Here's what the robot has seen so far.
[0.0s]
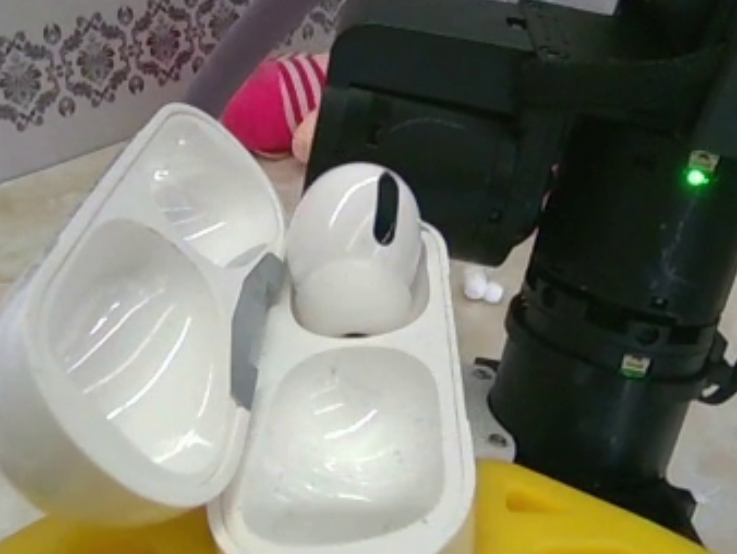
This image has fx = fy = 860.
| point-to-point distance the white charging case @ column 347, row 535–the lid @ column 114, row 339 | 25 mm |
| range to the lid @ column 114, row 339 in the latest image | 73 mm |
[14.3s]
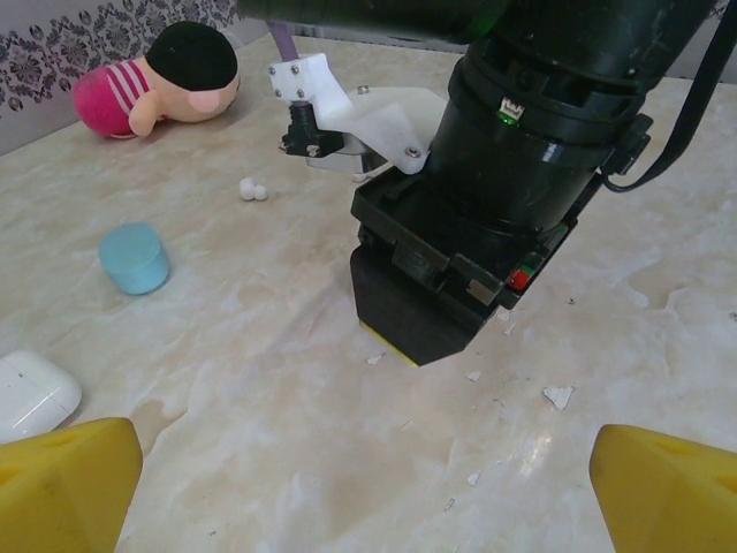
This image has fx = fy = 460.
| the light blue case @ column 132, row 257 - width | 39 mm |
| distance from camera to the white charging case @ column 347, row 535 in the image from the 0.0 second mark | 68 mm |
